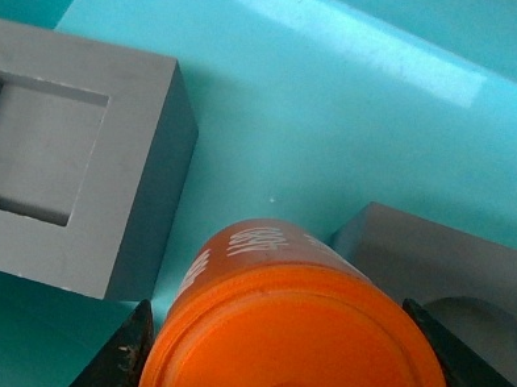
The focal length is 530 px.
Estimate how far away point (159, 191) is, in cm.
21.0
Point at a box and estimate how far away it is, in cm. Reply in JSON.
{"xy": [413, 44], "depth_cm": 26.4}
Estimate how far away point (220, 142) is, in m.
0.260
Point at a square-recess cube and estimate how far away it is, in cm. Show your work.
Pixel: (40, 169)
Endpoints: (7, 271), (74, 37)
Span in the image = √((74 − 7)² + (271 − 37)²) = 243 px
True span ≈ 8.6 cm
Distance from the camera = focal length × true span ÷ span in the image = 530 × 8.6 ÷ 243 = 18.8 cm
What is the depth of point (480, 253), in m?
0.166
